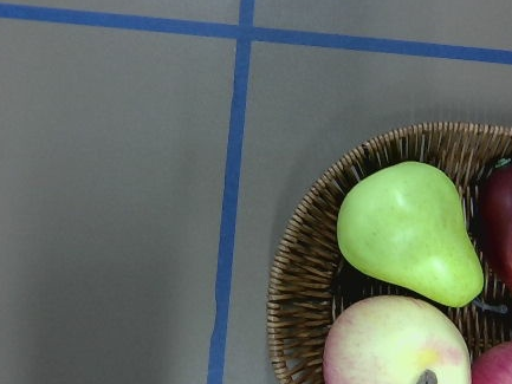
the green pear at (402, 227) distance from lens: 30 centimetres
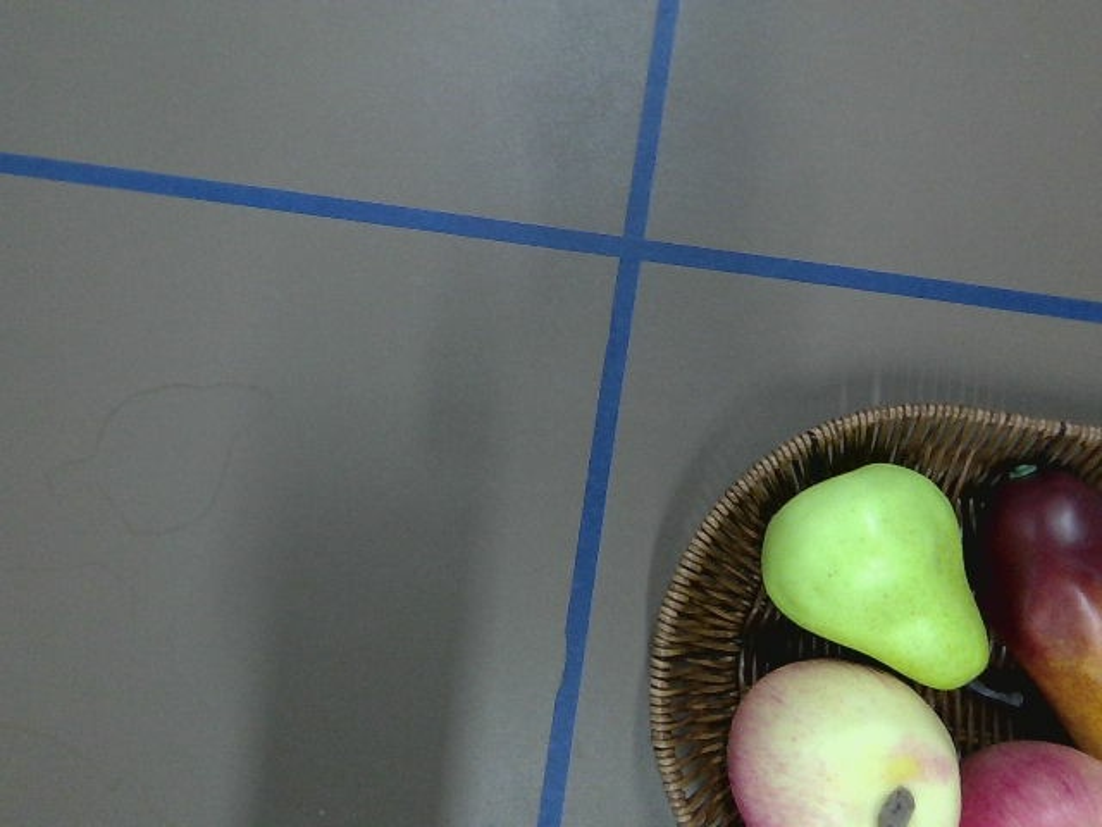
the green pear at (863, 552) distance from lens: 29 centimetres
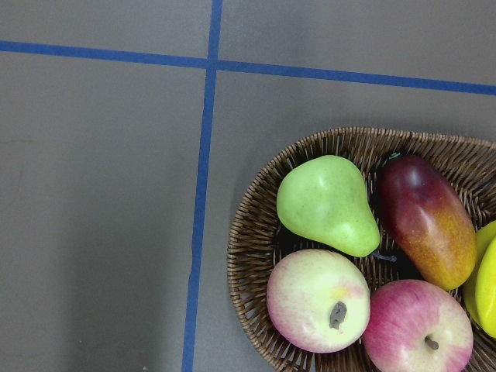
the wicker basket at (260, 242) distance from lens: 32 centimetres
